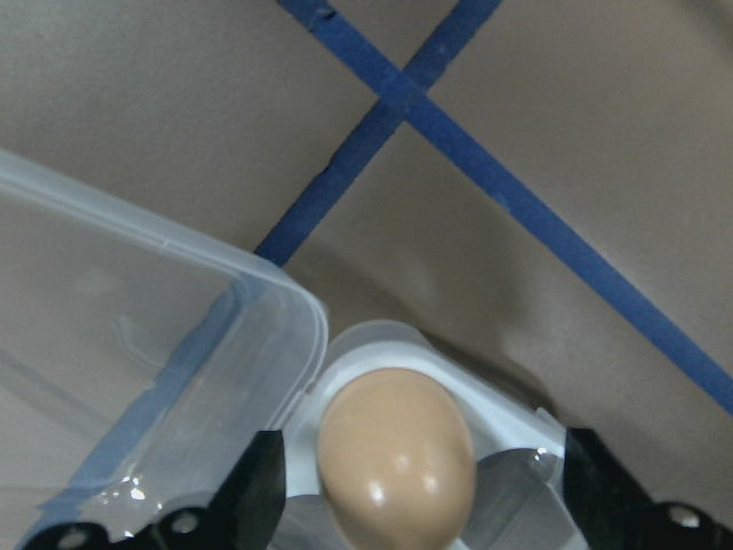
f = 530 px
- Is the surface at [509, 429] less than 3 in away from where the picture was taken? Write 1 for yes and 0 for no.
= 0
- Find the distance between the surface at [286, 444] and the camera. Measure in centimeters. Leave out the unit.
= 14.8
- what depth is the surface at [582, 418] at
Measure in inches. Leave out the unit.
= 7.4
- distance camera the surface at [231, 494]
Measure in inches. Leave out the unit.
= 4.4
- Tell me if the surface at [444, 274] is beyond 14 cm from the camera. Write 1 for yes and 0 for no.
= 1
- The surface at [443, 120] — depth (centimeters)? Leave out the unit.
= 16.6
